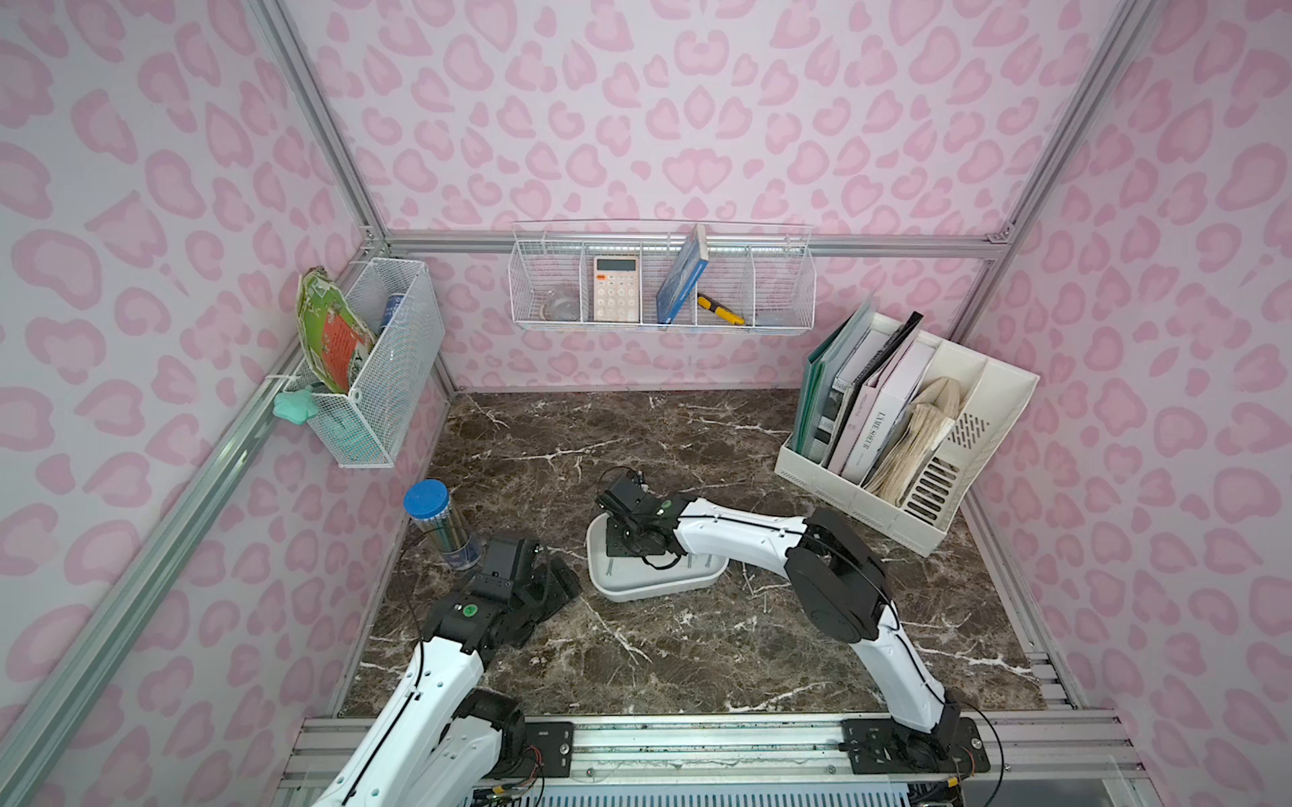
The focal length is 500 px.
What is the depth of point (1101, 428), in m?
0.803
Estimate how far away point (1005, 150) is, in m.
0.863
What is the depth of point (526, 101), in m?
0.813
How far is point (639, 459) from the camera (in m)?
1.096
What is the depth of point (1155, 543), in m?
0.723
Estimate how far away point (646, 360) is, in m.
1.220
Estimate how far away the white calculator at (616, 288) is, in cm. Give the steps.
True span ≈ 12.7 cm
Edges: (616, 255), (616, 322)
Span in pixels = 322 − 255 = 67 px
Distance from the camera = focal length × true span ÷ span in pixels = 500 × 12.7 ÷ 67 = 94.8 cm
